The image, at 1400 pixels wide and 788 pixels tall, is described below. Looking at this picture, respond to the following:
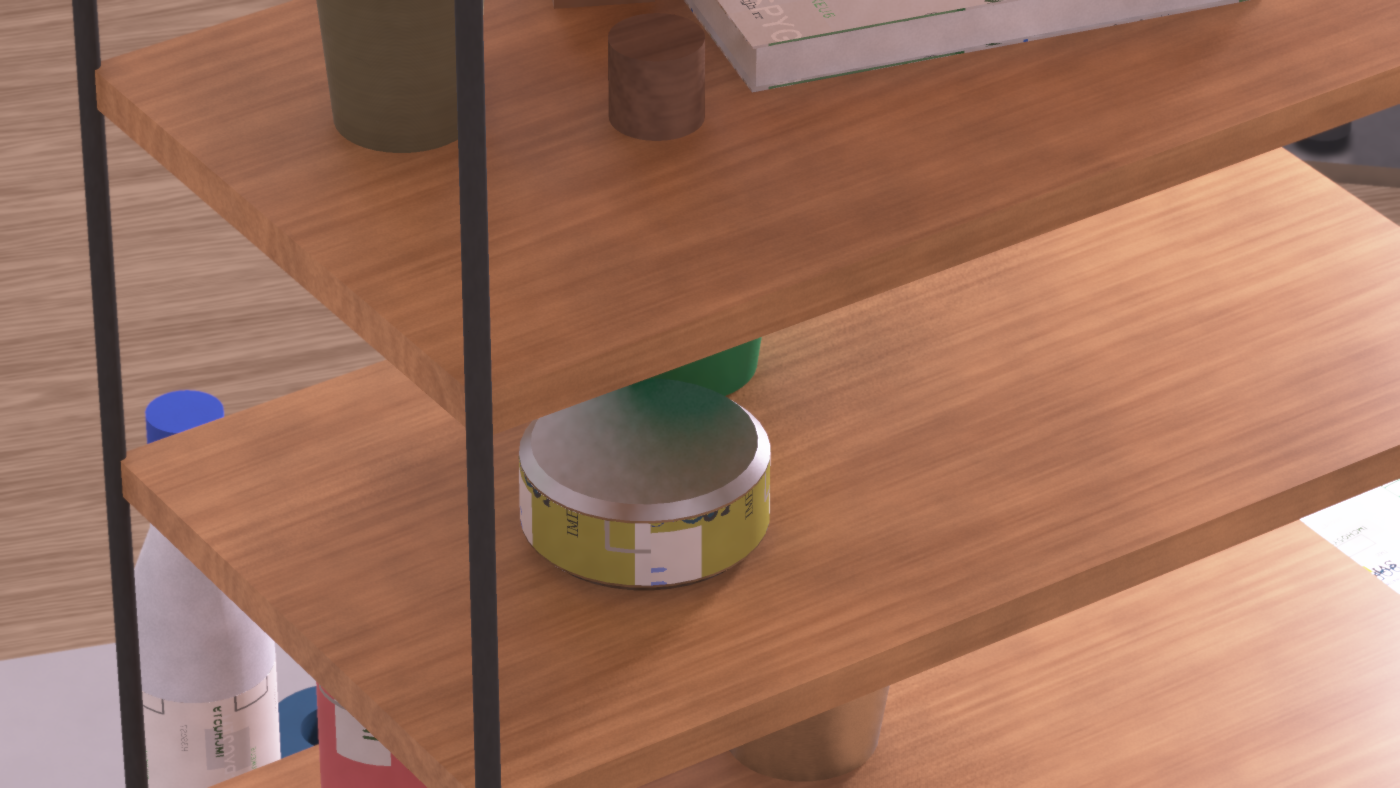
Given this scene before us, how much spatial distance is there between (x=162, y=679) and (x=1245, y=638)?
41.9 cm

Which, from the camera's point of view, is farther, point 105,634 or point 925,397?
point 105,634

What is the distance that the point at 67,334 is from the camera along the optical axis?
13.422ft

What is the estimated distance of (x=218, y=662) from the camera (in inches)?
87.98

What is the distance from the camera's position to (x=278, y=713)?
2399 millimetres

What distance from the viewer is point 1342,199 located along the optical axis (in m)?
2.15

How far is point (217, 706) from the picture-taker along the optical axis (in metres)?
2.25

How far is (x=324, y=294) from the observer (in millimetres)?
1818

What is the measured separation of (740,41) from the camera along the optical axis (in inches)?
75.21

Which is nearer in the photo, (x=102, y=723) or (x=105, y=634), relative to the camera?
(x=102, y=723)

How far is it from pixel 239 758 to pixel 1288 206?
468 millimetres

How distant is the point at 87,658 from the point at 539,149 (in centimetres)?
65.7

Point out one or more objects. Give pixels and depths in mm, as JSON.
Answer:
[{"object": "cylinder", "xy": [656, 76], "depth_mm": 1863}]

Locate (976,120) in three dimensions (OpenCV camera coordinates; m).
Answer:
(0.090, -0.089, 1.887)

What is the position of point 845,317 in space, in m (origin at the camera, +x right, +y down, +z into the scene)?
(0.052, -0.028, 2.078)

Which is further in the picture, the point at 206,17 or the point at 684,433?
the point at 206,17

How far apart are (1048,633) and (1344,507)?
362mm

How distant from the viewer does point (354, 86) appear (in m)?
1.86
